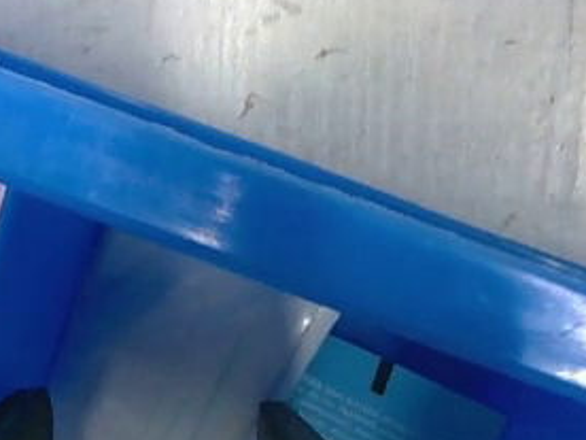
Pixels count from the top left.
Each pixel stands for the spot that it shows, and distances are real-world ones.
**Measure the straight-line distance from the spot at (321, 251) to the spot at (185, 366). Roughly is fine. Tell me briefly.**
About 8 centimeters, straight-line.

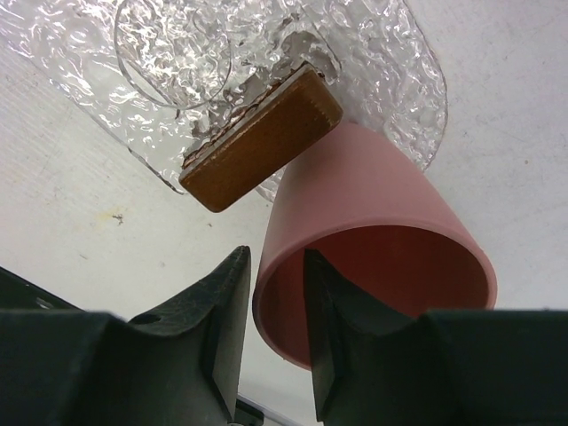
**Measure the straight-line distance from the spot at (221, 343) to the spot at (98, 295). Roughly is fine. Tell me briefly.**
About 24 centimeters, straight-line.

